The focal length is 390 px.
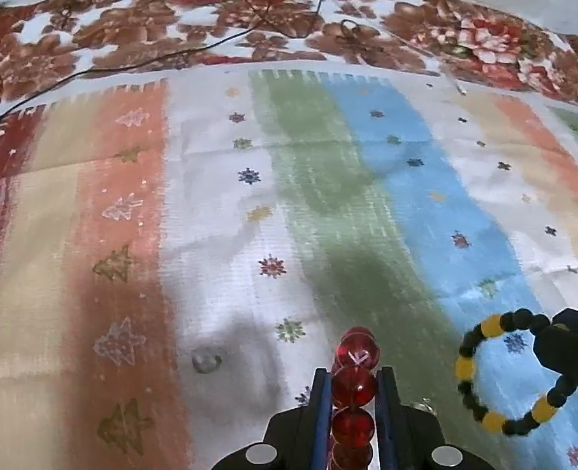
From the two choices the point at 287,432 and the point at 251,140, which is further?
the point at 251,140

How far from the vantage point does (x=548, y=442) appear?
0.225m

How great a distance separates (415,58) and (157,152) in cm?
53.6

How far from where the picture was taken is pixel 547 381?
0.267m

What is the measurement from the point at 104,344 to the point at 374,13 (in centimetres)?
81.1

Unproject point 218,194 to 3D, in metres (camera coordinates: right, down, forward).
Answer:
(-0.069, -0.040, 0.374)

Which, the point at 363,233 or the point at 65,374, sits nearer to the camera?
the point at 65,374

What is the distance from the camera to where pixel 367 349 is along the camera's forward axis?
4.71 inches

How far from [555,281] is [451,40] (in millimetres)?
646

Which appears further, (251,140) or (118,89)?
(118,89)

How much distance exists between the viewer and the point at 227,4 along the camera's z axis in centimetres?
69.8

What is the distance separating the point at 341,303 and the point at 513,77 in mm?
760

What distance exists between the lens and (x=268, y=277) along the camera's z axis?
0.317 meters

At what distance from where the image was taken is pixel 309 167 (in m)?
0.416

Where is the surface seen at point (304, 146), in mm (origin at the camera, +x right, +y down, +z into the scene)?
(16, -100, 440)

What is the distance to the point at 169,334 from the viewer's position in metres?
0.274

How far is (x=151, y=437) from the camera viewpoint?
220 millimetres
